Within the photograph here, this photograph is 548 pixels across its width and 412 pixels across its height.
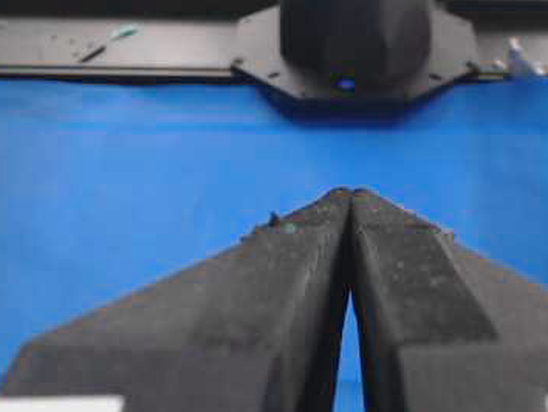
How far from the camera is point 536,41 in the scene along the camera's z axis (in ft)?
2.882

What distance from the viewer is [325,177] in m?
0.703

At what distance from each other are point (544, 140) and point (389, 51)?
138 millimetres

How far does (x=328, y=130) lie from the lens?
2.473 ft

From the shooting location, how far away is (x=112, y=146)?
741 millimetres

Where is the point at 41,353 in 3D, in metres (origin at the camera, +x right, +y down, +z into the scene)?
(-0.020, 0.013, 0.087)

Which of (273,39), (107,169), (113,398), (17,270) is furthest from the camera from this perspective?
(273,39)

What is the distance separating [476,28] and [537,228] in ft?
1.011

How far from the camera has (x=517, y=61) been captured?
77.5 centimetres

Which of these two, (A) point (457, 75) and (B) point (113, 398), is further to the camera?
(A) point (457, 75)

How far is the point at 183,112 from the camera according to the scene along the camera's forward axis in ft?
2.551

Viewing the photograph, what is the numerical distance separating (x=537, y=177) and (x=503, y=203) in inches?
1.76

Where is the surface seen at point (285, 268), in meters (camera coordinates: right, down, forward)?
(0.001, 0.008, 0.119)

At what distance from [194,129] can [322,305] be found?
0.641 meters

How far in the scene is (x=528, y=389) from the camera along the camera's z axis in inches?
3.35

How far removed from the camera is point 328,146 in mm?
735

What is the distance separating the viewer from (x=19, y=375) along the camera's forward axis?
0.278ft

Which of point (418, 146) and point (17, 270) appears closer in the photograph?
point (17, 270)

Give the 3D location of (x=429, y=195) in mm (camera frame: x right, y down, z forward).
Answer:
(108, -7, 681)

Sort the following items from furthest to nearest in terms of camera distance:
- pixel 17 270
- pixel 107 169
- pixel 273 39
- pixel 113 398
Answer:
pixel 273 39, pixel 107 169, pixel 17 270, pixel 113 398

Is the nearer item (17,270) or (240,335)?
(240,335)

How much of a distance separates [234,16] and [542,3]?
0.961 feet
